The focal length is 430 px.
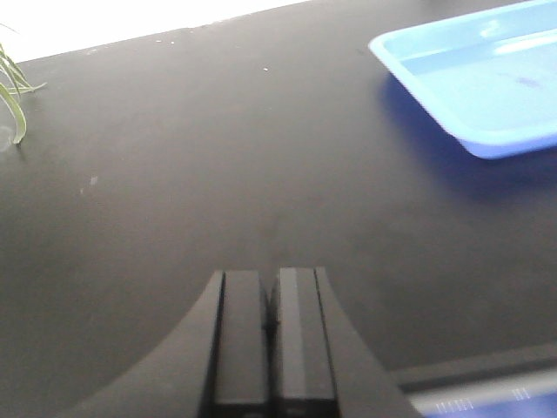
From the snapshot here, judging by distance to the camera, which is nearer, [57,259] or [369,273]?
[369,273]

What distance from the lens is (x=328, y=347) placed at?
0.08 meters

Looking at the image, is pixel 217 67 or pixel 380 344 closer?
pixel 380 344

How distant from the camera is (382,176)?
34.7 centimetres

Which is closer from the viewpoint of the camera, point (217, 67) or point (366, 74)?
point (366, 74)

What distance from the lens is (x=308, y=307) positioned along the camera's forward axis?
9.5 cm

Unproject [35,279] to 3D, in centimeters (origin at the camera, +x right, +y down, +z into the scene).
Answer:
(-18.0, 6.7, 32.7)

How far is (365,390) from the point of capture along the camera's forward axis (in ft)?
0.23

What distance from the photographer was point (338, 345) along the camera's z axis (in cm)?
8.2

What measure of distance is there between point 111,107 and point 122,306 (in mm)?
355

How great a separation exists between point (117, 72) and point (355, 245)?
1.753ft

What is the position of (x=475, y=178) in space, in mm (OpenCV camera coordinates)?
(154, -10, 324)

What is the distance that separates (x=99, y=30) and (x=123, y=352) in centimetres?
72.4

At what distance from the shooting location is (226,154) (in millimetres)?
420

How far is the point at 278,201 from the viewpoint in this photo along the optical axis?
34.7 cm

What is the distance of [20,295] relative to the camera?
0.32 meters

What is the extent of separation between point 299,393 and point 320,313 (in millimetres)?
23

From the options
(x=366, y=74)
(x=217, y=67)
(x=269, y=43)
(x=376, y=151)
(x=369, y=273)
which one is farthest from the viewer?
(x=269, y=43)

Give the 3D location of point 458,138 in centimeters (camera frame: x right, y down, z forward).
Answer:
(14.4, -4.0, 33.0)

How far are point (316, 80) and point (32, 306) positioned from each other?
1.238 feet

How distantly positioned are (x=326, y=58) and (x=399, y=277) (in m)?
0.38

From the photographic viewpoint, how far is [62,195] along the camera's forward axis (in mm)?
417

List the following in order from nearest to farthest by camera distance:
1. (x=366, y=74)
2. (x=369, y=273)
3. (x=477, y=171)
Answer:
(x=369, y=273), (x=477, y=171), (x=366, y=74)
